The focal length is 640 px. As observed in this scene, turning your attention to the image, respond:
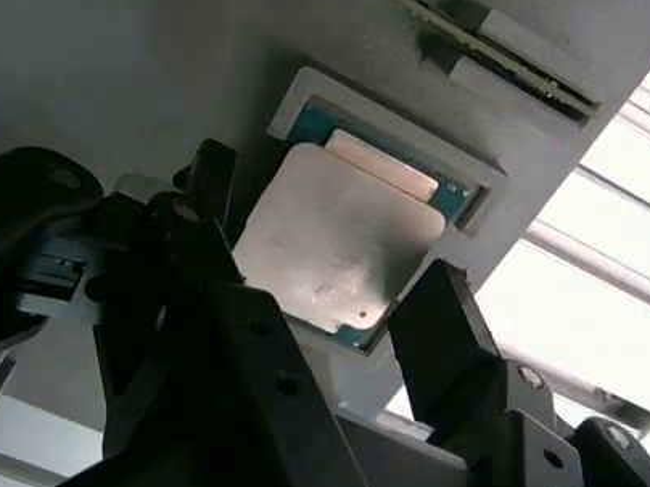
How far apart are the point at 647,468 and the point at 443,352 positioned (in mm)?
41

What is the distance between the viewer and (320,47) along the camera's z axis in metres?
0.150

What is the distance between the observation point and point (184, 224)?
10.8 cm

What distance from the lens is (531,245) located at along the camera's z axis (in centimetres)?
18.3

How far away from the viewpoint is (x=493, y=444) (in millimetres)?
97

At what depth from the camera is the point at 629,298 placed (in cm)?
19.3

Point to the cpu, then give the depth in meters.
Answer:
[335,243], 0.156 meters

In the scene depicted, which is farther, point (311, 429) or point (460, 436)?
point (460, 436)

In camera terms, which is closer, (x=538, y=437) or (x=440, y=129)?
(x=538, y=437)

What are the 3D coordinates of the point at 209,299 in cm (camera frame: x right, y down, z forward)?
(-1.6, 0.8, 8.7)

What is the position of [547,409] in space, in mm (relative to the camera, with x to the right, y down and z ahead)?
(40, 30, 115)

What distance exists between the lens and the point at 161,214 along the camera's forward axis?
10.9 cm

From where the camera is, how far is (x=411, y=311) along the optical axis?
0.150 m

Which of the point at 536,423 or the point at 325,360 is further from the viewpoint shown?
the point at 325,360

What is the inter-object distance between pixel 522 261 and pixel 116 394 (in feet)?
0.410

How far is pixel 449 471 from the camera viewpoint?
89 millimetres

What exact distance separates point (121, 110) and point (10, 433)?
123 millimetres

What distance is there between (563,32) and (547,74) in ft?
0.078
